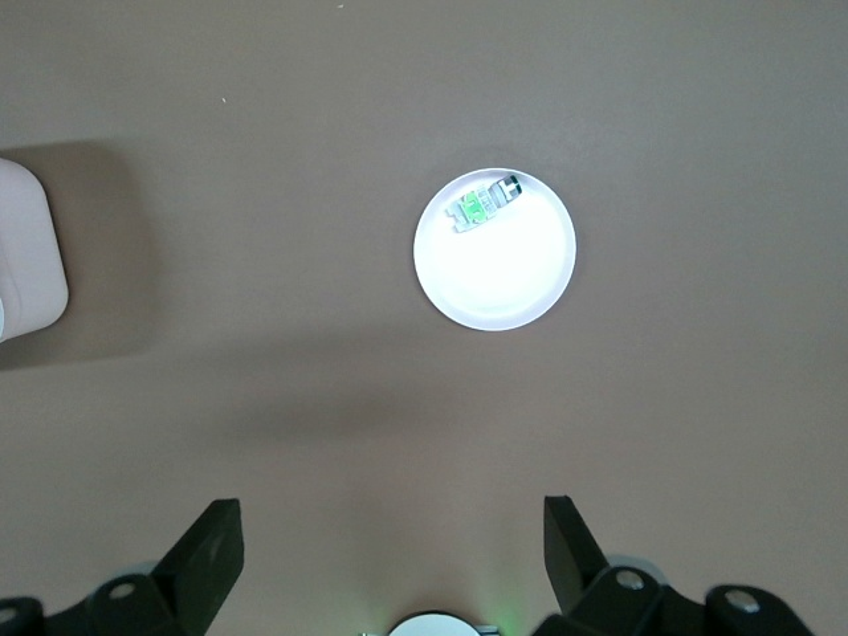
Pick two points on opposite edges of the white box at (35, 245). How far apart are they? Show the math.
Actual size ≈ 17.9 cm
Edges: (35, 175), (35, 330)
Apparent size = 330 - 175 = 155 px
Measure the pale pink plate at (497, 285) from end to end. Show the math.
Actual size ≈ 18.6 cm
Edges: (412, 249), (575, 249)
Apparent size = 575 - 412 = 163 px
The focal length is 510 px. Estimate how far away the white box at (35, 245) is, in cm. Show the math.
Distance from the camera = focal length × actual size / apparent size = 510 × 17.9 / 155 = 58.9 cm
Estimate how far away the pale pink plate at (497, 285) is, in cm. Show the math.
Distance from the camera = focal length × actual size / apparent size = 510 × 18.6 / 163 = 58.2 cm
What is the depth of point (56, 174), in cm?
59.6
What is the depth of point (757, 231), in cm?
58.8
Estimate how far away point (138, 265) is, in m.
0.612
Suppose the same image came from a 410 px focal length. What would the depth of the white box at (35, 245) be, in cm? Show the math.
Distance from the camera = focal length × actual size / apparent size = 410 × 17.9 / 155 = 47.3 cm
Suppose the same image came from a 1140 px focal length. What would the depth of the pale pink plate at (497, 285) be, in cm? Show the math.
Distance from the camera = focal length × actual size / apparent size = 1140 × 18.6 / 163 = 130.1 cm
